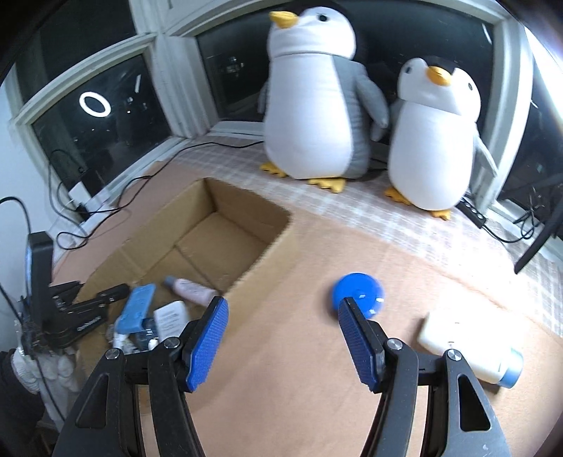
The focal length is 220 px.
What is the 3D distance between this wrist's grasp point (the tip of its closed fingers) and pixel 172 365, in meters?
0.08

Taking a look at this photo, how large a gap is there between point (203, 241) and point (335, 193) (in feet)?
0.65

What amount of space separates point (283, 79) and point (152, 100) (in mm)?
470

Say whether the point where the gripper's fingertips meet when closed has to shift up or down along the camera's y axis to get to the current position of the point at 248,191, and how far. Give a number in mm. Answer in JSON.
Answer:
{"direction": "up", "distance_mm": 94}

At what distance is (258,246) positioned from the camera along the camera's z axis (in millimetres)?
255

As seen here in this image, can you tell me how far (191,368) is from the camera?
63 millimetres

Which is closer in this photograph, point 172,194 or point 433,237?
point 433,237

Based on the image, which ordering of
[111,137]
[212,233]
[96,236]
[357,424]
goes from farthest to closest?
1. [111,137]
2. [96,236]
3. [212,233]
4. [357,424]

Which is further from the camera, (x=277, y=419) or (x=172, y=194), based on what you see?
(x=172, y=194)

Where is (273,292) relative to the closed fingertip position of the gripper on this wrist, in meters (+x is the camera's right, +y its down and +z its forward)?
(-0.011, 0.014, 0.093)

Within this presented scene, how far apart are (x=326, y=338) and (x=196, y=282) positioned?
0.517 ft

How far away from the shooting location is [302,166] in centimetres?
30.0

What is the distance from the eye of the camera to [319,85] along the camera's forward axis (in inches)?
8.38

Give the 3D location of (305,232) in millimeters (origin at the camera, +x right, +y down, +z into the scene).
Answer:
(28, -14, 267)

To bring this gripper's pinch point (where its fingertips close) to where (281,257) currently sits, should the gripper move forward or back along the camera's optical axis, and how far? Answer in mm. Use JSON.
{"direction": "forward", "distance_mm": 69}

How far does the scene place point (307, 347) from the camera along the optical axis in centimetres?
18.3

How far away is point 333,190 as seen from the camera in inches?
12.14

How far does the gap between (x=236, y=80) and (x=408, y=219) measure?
19.38 inches

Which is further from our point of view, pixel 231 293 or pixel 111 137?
pixel 111 137

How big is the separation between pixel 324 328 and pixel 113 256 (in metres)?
0.26

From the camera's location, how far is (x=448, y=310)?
0.17 m

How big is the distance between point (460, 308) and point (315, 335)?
0.16 metres

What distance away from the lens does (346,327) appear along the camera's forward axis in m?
0.10

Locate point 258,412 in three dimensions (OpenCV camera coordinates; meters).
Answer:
(-0.021, 0.148, 0.149)

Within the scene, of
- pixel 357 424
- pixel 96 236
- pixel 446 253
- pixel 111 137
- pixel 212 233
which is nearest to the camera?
pixel 357 424

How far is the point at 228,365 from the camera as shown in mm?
180

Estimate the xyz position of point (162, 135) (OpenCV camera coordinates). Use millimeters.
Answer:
(-363, -329, 526)
